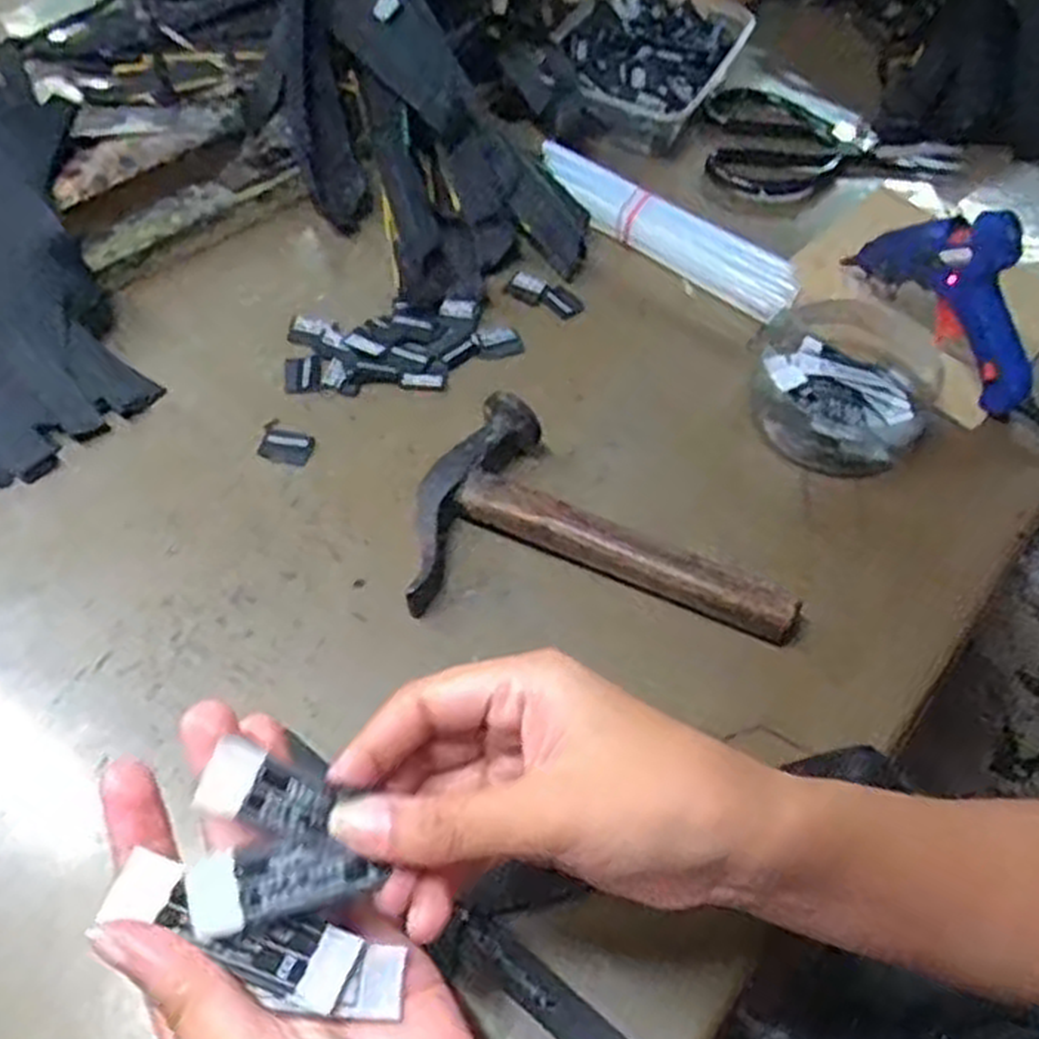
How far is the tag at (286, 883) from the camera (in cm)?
24.6
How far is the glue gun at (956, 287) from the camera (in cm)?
51.9
